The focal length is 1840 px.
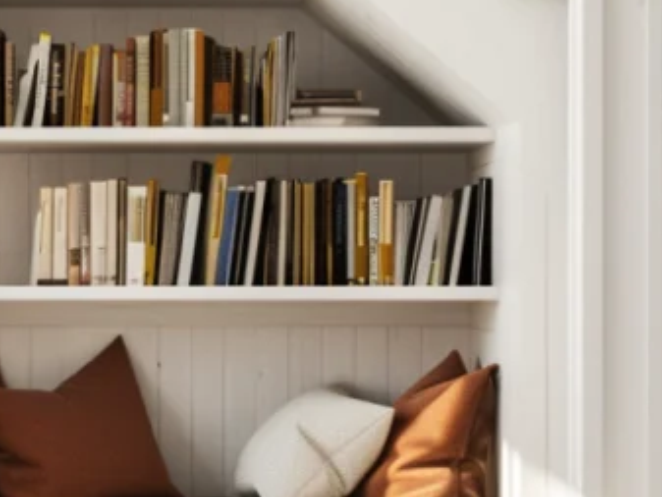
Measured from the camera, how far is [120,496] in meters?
4.22

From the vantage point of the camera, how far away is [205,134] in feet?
13.4

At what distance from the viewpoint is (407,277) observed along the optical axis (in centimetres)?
427

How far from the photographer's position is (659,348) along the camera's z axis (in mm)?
3764

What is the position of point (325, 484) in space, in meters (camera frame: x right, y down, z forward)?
(-0.01, 0.52, 4.08)

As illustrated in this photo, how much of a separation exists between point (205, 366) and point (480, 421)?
2.45 ft

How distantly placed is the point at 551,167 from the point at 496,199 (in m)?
0.23

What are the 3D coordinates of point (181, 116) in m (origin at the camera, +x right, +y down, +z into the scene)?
(-0.34, -0.30, 4.20)

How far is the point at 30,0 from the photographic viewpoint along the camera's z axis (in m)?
4.42

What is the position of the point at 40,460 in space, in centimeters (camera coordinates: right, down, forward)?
(-66, 48, 412)

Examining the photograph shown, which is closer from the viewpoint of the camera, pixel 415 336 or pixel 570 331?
pixel 570 331

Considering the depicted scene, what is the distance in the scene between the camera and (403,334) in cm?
455

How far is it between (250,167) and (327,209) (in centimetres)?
42

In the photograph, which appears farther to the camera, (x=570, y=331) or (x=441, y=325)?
(x=441, y=325)

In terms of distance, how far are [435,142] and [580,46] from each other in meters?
0.48

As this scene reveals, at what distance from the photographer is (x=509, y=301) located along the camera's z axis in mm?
3970

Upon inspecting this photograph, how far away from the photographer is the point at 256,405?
4.51 m

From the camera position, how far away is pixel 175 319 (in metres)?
4.50

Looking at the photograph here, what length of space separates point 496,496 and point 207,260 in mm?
851

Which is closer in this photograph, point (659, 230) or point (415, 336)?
point (659, 230)

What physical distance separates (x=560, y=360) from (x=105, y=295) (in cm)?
100
